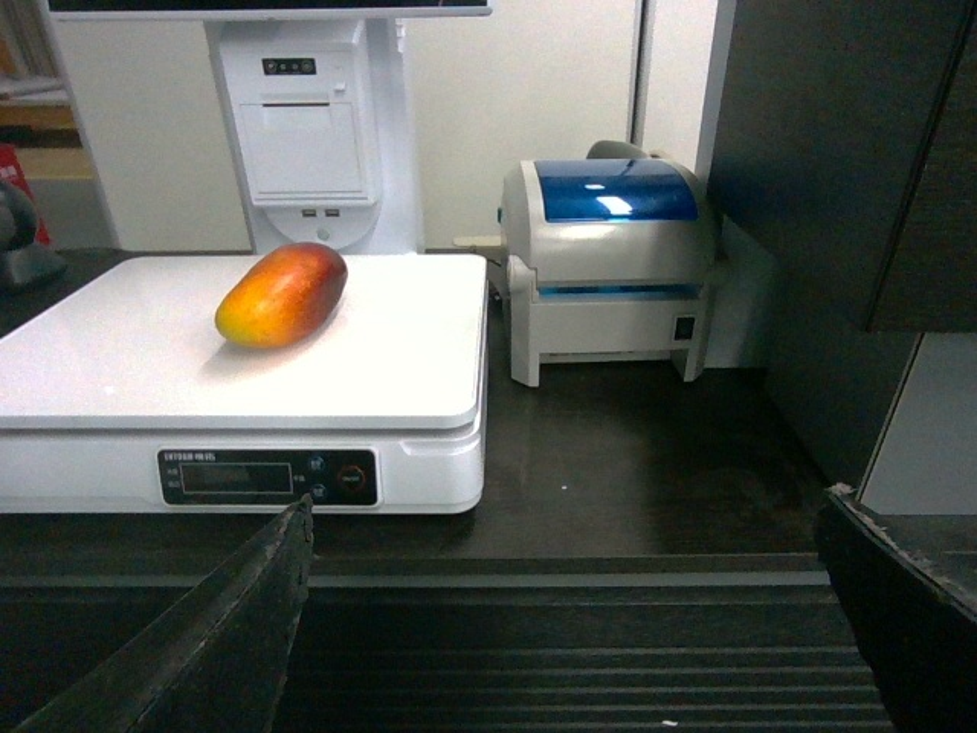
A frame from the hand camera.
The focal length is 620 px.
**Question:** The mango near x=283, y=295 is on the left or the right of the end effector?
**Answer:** left

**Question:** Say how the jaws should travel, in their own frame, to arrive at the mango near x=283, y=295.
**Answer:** Left by 15.7 centimeters; down by 8.6 centimeters; forward by 30.1 centimeters

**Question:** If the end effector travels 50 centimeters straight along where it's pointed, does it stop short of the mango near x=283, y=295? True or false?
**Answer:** False

